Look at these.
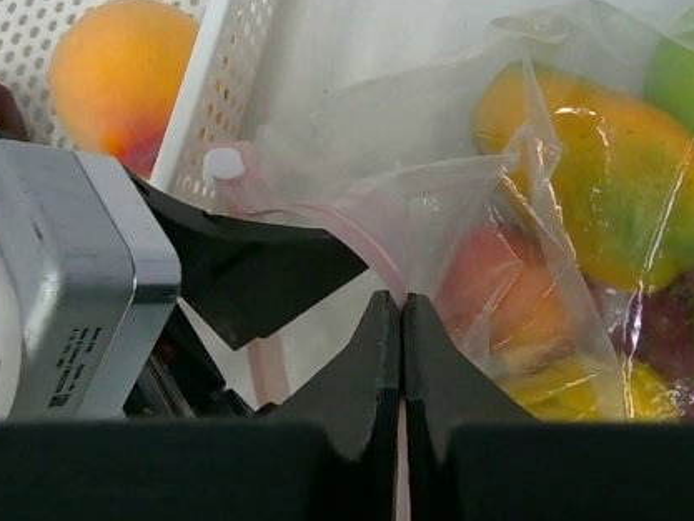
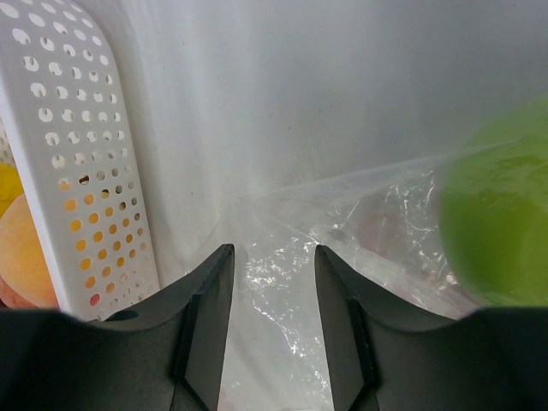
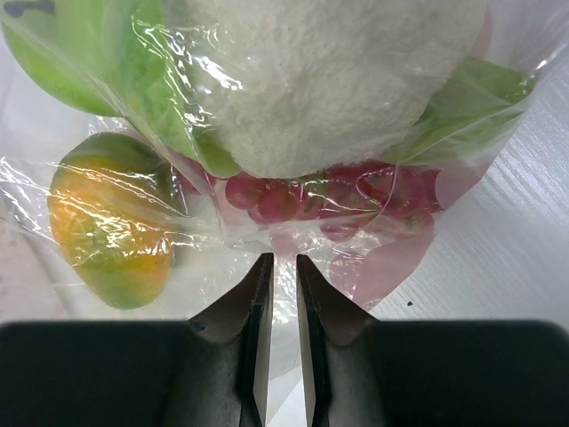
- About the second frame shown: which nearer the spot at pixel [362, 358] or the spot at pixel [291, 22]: spot at pixel [362, 358]
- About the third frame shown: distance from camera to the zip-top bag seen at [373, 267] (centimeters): 18.1
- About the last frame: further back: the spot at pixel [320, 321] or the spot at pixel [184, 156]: spot at pixel [184, 156]
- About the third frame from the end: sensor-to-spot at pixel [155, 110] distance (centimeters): 28.5
